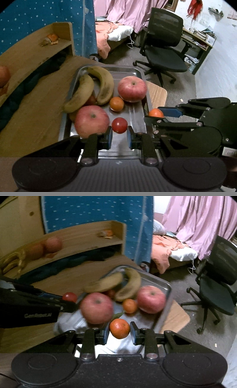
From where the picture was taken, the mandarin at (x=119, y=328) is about 132 mm away.
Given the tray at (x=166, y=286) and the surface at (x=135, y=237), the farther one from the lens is the surface at (x=135, y=237).
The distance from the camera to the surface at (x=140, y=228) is 443 mm.
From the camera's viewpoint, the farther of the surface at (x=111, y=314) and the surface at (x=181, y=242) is the surface at (x=181, y=242).
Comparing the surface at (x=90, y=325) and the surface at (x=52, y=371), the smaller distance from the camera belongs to the surface at (x=52, y=371).
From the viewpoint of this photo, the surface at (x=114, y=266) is 388 mm away.
